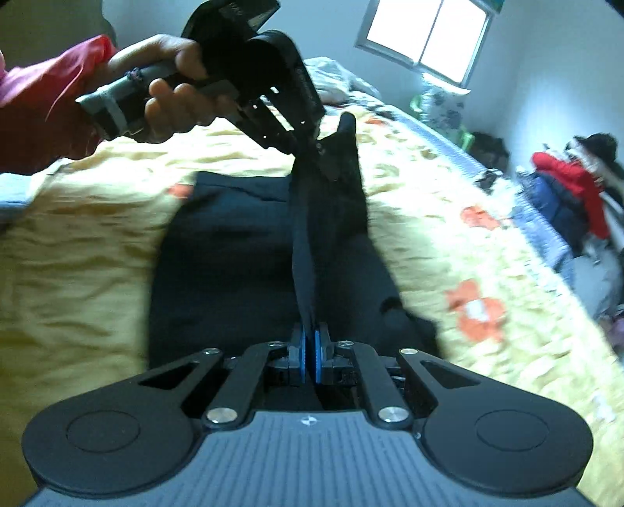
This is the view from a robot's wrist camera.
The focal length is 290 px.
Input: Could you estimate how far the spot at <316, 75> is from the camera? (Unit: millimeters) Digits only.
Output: 981
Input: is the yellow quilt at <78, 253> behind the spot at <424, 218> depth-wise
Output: no
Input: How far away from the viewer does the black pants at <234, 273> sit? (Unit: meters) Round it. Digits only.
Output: 0.20
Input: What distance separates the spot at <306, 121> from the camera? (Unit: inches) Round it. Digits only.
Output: 7
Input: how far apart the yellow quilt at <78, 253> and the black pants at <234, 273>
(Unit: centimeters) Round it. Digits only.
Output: 13
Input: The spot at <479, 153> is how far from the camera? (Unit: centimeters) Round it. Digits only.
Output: 209
